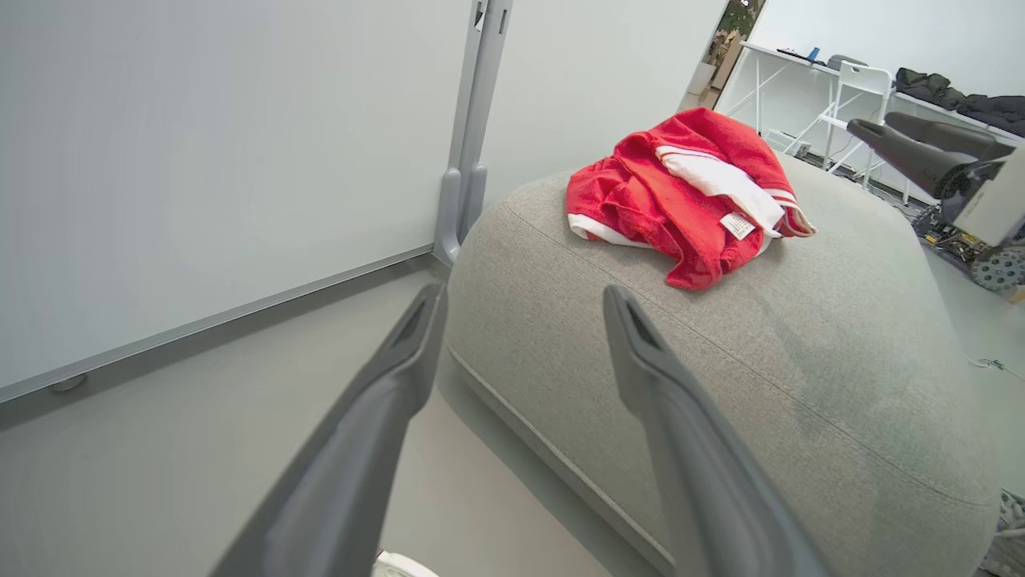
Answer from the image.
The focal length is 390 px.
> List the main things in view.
Red and white garment, grey upholstered seat, white panels, white chair, desk, gripper fingers
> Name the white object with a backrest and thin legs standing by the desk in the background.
It is a white chair.
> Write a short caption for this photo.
Gripper approaching a crumpled garment on a pouf
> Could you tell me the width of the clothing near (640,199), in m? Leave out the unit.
0.186
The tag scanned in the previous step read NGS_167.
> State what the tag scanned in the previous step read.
The scanned tag read NGS_167.
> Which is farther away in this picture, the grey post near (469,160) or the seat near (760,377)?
grey post
